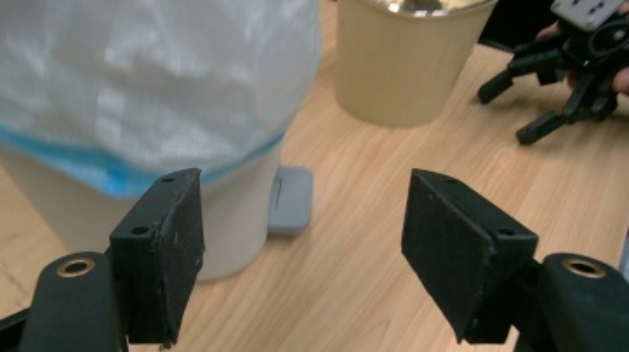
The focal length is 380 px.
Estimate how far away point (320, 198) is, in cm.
35.4
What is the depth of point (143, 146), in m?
0.157
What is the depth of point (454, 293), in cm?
8.8
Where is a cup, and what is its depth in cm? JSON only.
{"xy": [407, 39], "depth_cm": 34.9}
